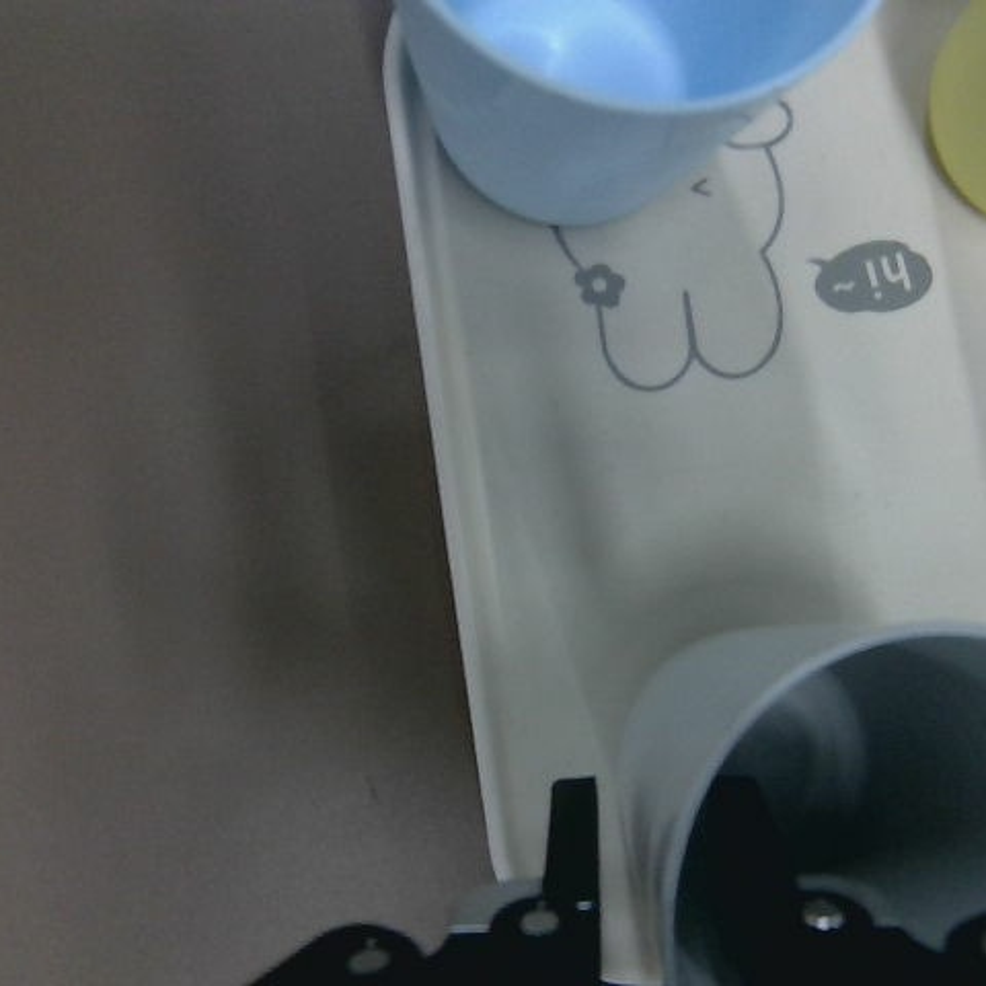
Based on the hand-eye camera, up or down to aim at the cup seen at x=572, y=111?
up

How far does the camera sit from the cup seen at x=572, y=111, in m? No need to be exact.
approx. 0.12 m

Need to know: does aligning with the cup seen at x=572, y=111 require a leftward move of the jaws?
yes

